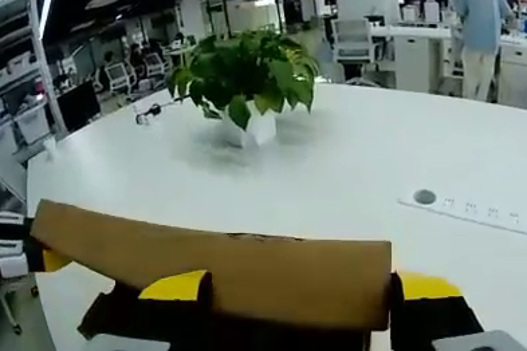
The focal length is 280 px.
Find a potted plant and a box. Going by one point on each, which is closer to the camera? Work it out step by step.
Potted plant: at (239, 79), depth ≈ 59.5 cm
Box: at (299, 303), depth ≈ 10.7 cm
Compare the depths: 10.7 < 59.5
Answer: box
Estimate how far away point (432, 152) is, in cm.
58.1
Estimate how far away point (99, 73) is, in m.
4.904
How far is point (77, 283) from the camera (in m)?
0.347
